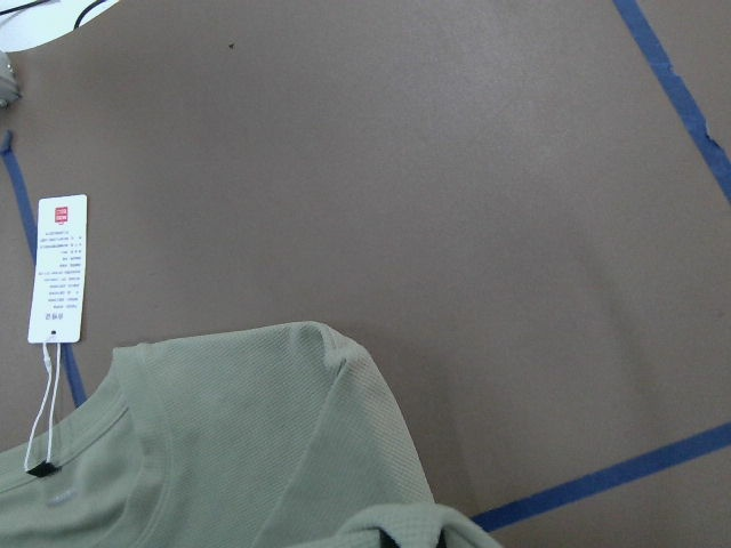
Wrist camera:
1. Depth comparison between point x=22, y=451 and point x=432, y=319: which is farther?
Point x=22, y=451
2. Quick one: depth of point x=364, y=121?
About 0.315 m
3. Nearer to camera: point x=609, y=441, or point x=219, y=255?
Point x=609, y=441
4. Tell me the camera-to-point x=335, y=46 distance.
About 0.325 m
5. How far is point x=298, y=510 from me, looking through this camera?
About 0.289 m
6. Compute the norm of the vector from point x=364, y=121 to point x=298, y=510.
About 0.225 m
